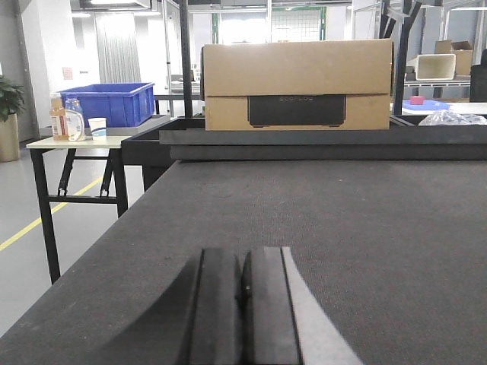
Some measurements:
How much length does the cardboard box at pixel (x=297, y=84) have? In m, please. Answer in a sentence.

The length of the cardboard box at pixel (x=297, y=84) is about 0.48 m.

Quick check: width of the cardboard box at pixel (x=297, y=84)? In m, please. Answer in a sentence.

The true width of the cardboard box at pixel (x=297, y=84) is 0.22 m.

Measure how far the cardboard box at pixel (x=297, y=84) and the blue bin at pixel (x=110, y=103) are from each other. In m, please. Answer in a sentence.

distance from the cardboard box at pixel (x=297, y=84) to the blue bin at pixel (x=110, y=103) is roughly 0.89 m

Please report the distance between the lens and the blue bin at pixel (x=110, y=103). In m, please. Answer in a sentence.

By my estimate, the blue bin at pixel (x=110, y=103) is 1.54 m from the camera.

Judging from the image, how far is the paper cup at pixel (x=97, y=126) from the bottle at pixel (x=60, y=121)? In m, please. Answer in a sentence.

Measured in 3D, the distance from the paper cup at pixel (x=97, y=126) to the bottle at pixel (x=60, y=121) is 0.20 m.

